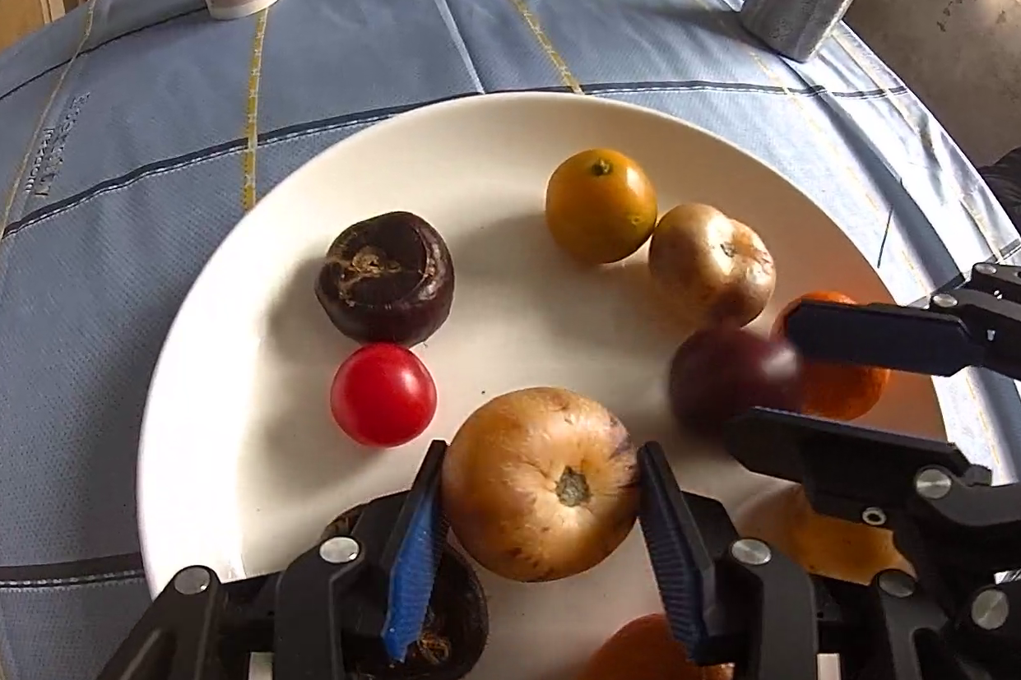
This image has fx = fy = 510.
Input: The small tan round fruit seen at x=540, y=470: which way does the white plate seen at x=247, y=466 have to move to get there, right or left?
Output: right
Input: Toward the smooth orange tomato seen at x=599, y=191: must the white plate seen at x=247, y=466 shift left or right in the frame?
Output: right
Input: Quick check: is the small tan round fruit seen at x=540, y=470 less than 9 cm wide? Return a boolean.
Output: True
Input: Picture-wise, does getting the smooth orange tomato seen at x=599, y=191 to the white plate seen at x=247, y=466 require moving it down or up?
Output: down
